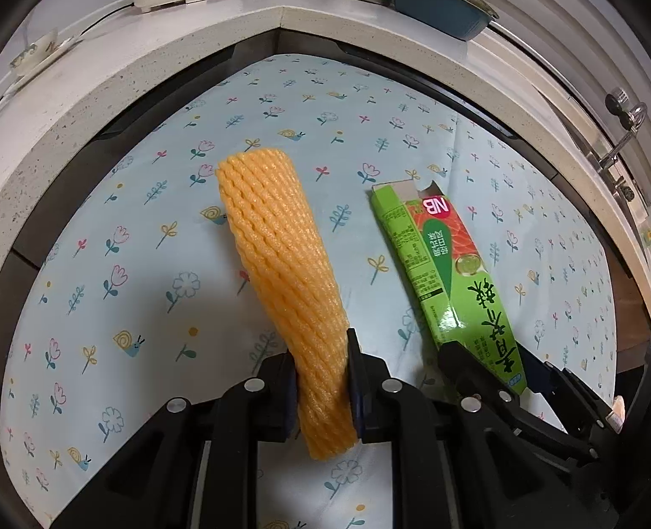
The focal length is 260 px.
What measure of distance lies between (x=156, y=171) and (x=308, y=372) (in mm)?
184

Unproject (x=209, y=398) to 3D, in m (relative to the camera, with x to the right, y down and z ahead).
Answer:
(-0.060, 0.069, 0.112)

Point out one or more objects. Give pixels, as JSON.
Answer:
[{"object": "orange foam net", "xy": [286, 284]}]

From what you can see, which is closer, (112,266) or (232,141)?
(112,266)

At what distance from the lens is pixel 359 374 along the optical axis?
0.09 meters

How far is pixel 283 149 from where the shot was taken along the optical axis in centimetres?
19.1

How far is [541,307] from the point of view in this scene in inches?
6.92

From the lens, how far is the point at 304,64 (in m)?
0.28

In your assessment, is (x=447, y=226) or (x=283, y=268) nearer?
(x=283, y=268)

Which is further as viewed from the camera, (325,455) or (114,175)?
(114,175)

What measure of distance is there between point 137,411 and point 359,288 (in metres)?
0.15

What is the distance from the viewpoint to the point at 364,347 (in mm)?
138

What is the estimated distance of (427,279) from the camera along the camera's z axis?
14.7 cm

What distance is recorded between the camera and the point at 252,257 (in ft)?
0.30

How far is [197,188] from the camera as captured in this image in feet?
0.53

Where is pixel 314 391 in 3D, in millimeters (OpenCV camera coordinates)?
(-4, 47, 89)

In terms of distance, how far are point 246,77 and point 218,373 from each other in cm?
30.6

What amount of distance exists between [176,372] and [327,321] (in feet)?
0.29
